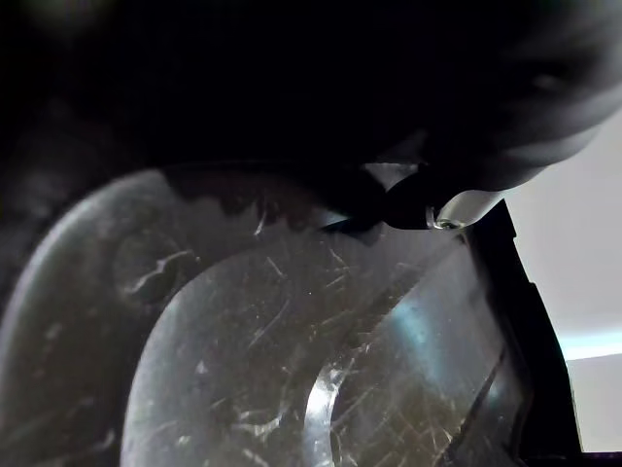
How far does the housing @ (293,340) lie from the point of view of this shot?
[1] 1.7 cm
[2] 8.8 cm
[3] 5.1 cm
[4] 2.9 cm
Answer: 2
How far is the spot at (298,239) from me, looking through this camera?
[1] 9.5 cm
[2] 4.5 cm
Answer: 1
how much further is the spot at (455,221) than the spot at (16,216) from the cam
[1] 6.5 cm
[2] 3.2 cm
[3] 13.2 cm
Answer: 2
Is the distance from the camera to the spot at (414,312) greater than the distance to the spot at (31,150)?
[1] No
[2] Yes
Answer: 2
